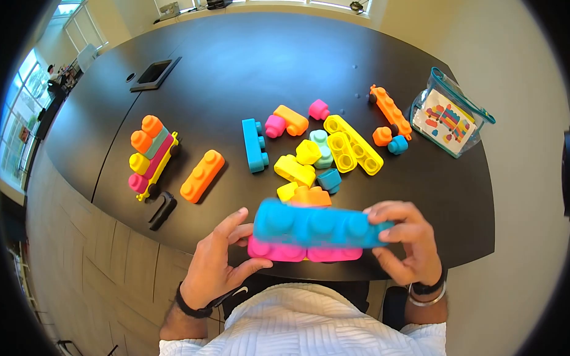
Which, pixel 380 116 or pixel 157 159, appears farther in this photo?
pixel 380 116

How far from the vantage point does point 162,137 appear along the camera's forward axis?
1.284 feet

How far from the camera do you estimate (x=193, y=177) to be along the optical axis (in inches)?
15.54

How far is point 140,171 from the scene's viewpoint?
367 millimetres

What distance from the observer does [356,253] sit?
26.1 centimetres

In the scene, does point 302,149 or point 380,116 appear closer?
point 302,149

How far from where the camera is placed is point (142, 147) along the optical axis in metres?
0.345

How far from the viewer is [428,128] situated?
18.30 inches

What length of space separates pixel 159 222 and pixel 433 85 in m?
0.857

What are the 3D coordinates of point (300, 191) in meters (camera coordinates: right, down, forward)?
(0.029, 0.025, 0.361)

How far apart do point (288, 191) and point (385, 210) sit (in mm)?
218

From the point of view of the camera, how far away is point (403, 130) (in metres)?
0.454

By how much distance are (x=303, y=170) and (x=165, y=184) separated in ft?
1.204

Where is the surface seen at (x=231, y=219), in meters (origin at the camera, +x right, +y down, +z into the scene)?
(-0.066, 0.052, 0.224)

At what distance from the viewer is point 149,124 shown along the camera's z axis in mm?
342

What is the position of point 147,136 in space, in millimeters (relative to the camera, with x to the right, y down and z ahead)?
(-319, -93, 348)

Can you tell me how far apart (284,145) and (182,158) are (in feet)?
0.929

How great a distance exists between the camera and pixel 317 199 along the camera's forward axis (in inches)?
14.38

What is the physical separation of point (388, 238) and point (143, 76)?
102.6 centimetres

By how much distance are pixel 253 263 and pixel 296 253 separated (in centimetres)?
6.5
